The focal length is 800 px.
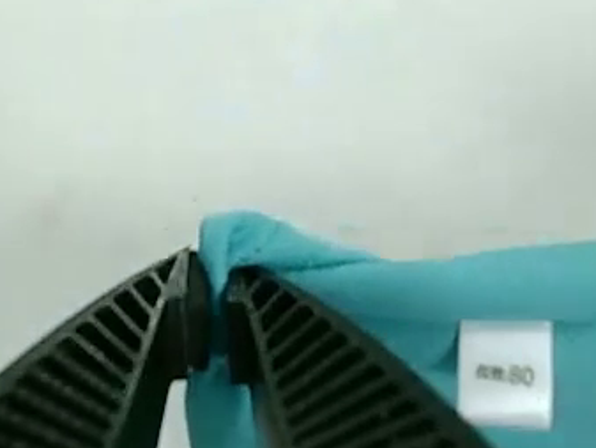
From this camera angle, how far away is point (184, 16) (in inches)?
13.51

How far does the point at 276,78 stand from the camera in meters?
0.325

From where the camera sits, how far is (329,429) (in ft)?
0.304

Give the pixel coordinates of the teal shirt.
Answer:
(536, 427)

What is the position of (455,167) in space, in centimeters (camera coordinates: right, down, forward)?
(5.8, -2.1, 30.0)

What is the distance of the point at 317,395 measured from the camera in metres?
0.098

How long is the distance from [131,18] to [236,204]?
10.7cm

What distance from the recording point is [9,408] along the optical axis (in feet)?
0.307

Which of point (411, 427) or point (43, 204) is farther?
point (43, 204)

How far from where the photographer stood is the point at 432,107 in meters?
0.311

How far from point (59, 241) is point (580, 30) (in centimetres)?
22.0

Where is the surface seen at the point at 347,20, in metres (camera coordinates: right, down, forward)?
(0.021, -0.086, 0.333)

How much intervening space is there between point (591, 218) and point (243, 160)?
128mm

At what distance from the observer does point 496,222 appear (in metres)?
0.290

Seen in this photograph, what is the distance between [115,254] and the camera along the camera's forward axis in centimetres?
30.0

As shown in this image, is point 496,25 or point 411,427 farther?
point 496,25

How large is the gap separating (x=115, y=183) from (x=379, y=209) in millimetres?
104

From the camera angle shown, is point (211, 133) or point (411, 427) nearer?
point (411, 427)
